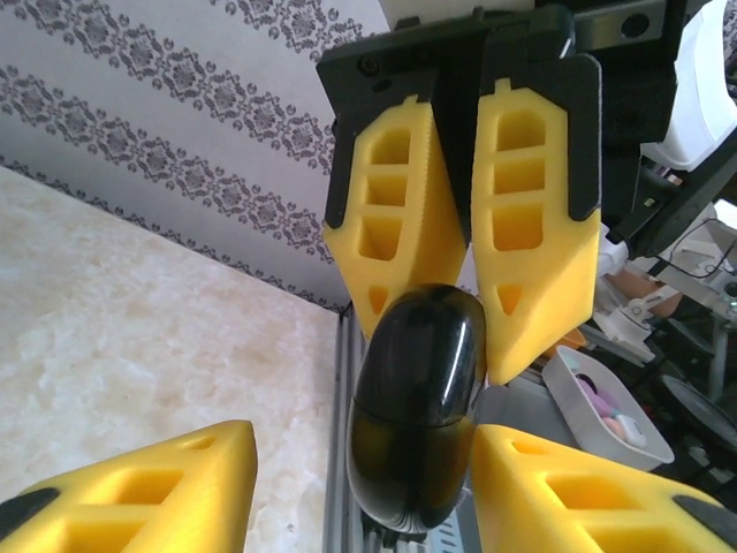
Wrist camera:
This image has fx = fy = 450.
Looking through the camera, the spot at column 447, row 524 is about 48.7cm away.
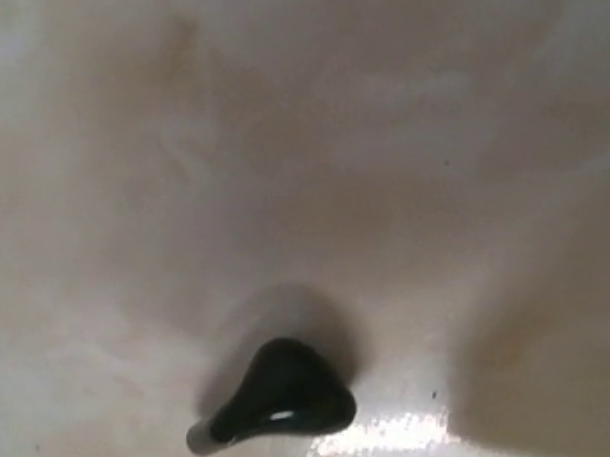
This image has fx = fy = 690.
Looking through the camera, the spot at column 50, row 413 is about 13.0cm away.
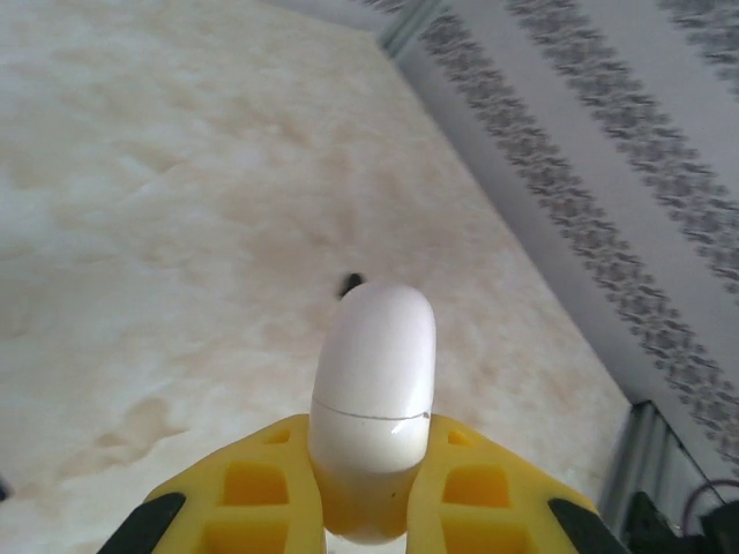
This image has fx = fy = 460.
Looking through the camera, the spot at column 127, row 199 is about 30.3cm away.
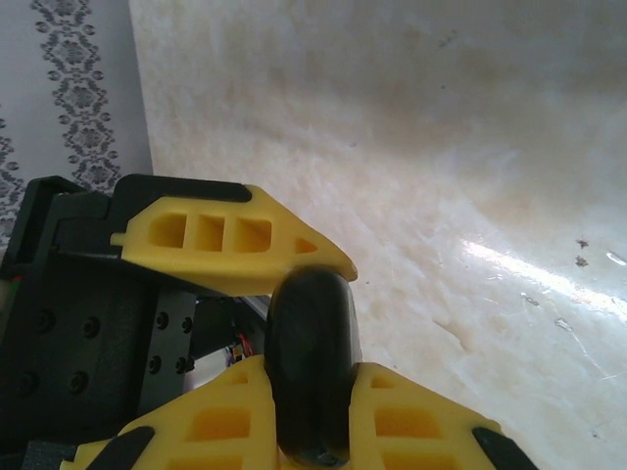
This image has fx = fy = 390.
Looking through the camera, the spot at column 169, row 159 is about 53.2cm away.
